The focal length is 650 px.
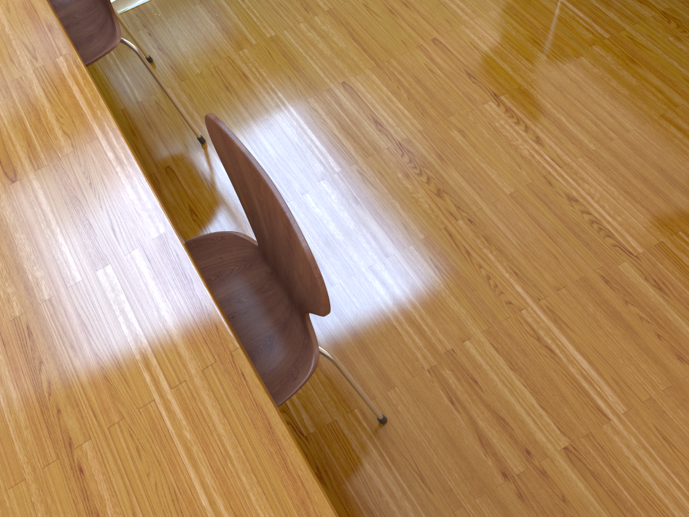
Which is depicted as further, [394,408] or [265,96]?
[265,96]

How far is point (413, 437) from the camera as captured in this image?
142cm

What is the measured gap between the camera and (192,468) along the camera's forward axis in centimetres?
84

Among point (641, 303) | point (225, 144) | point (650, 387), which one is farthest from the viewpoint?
point (641, 303)

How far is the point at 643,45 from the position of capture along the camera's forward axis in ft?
6.02

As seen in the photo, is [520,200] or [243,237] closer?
[243,237]

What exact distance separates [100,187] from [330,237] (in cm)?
71

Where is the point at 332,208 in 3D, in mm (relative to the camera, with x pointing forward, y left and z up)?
(1723, 31, 134)

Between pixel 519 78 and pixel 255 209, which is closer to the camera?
pixel 255 209

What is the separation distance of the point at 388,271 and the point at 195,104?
2.74 ft

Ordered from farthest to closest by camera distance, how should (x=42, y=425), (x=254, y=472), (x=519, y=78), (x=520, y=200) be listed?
(x=519, y=78) > (x=520, y=200) > (x=42, y=425) > (x=254, y=472)

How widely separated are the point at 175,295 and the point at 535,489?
85cm

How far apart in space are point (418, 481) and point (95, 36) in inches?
51.6

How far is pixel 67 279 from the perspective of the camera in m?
1.01

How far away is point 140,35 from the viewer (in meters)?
2.15

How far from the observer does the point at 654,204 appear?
1.60 m

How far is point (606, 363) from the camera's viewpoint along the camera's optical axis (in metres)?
1.43

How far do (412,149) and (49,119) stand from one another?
941mm

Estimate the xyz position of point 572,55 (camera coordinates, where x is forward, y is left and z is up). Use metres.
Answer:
(1.86, -0.66, 0.59)

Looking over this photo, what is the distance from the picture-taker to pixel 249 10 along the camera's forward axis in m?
2.13

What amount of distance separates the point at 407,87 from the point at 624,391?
3.33 feet

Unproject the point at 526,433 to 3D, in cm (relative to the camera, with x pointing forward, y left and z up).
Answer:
(139, -39, -38)

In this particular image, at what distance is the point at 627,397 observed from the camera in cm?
139
